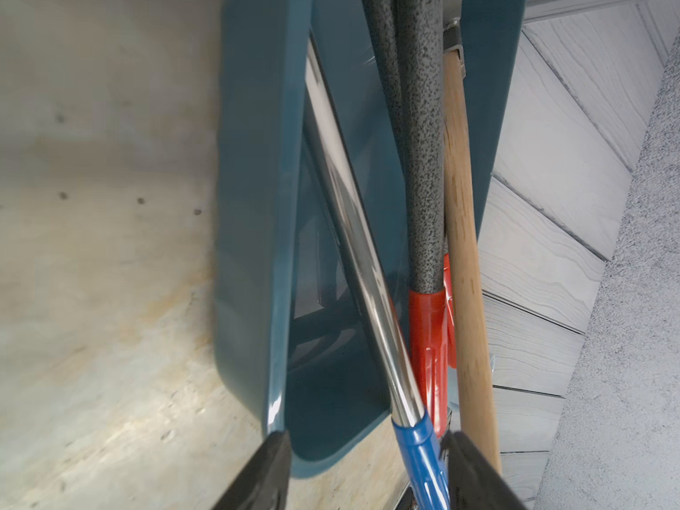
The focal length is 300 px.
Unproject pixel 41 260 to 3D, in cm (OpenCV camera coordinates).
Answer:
(-10.0, 0.2, 10.7)

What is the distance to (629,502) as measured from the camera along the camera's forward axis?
18.73 inches

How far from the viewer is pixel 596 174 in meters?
0.44

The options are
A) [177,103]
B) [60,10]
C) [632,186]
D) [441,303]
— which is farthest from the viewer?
[632,186]

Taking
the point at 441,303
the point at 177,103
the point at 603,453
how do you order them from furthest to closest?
the point at 603,453 > the point at 441,303 > the point at 177,103

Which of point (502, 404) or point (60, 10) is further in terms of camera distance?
point (502, 404)

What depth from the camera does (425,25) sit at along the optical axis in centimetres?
14.6

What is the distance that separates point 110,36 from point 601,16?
0.56 m

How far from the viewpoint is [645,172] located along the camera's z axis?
16.10 inches

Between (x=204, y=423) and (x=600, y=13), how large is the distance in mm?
613

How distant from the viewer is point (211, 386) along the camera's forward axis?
0.17 m

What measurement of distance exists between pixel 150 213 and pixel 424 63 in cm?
14.3

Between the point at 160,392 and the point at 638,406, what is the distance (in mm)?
675

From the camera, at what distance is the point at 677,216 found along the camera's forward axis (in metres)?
0.39

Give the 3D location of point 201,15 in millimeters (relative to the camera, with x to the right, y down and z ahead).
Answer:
(-56, -91, 130)

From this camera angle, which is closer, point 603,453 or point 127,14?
point 127,14

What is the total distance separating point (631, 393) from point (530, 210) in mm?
328

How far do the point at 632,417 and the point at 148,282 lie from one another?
2.301 feet

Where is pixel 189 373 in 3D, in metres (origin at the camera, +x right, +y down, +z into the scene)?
(-0.077, 0.058, 0.157)

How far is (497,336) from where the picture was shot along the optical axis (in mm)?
573

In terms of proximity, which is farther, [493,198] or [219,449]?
[493,198]

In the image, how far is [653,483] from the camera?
0.45m

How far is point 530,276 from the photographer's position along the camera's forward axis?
1.692 ft
